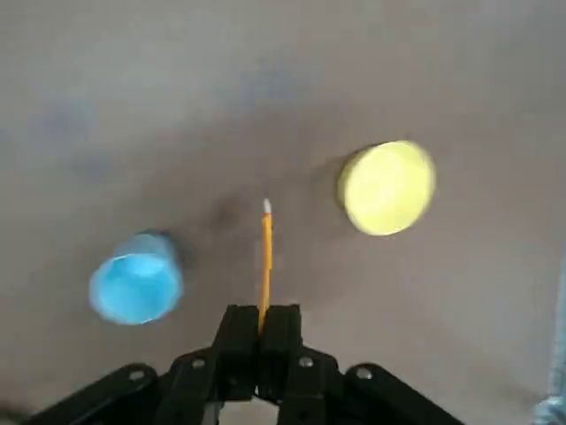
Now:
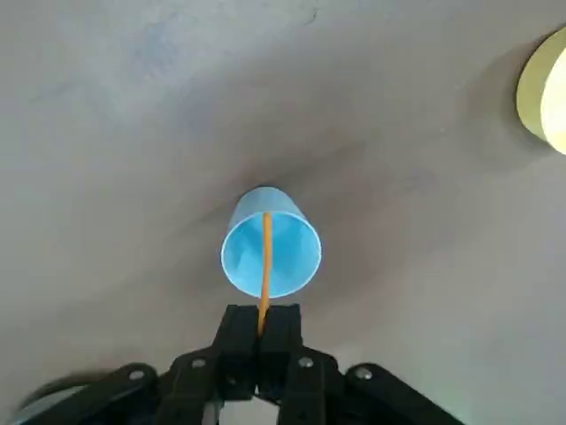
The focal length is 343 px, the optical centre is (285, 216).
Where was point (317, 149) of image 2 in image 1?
[190, 209]
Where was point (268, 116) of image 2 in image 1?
[152, 180]
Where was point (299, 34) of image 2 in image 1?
[181, 126]
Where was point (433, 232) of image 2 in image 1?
[283, 282]
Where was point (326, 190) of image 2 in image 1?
[196, 242]
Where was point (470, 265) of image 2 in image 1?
[313, 311]
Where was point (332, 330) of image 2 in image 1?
hidden
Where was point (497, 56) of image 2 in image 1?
[325, 159]
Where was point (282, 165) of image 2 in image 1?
[160, 218]
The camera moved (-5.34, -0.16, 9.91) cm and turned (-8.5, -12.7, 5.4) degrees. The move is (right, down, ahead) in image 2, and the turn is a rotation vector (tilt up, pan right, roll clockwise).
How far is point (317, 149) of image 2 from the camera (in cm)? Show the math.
Same point in image 1: (190, 209)
Lens distortion: small
With the camera's turn undone = (190, 209) rotated by (8.5, 12.7, -5.4) degrees = (265, 164)
Disparity in x = 265 − 317 = -52 px
Pixels from centre = 265 − 285 = -20 px
Depth = (focal length × move right − pixels from centre × move ahead) ÷ disparity = (343 × (-5.34) − (-20) × 9.91) ÷ (-52) = (-1831.62 − (-198.2)) ÷ (-52) = -1633.42 ÷ (-52) = 31.4 cm
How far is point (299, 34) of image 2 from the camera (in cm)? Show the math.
Same point in image 1: (181, 126)
Lens distortion: small
With the camera's turn undone = (181, 126) rotated by (8.5, 12.7, -5.4) degrees = (247, 81)
Disparity in x = 247 − 299 = -52 px
Pixels from centre = 247 − 285 = -38 px
Depth = (focal length × move right − pixels from centre × move ahead) ÷ disparity = (343 × (-5.34) − (-38) × 9.91) ÷ (-52) = (-1831.62 − (-376.58)) ÷ (-52) = -1455.04 ÷ (-52) = 28.0 cm
